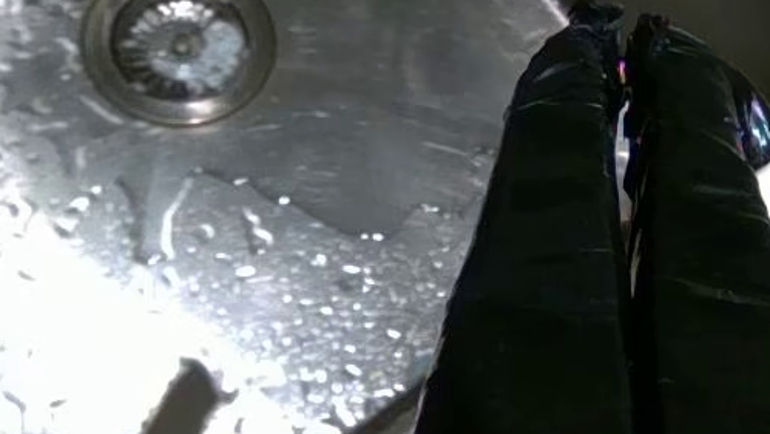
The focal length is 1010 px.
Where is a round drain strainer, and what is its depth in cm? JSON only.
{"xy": [181, 27], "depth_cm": 62.4}
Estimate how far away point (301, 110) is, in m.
0.63
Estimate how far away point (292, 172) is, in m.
0.62
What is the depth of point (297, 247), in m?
0.60
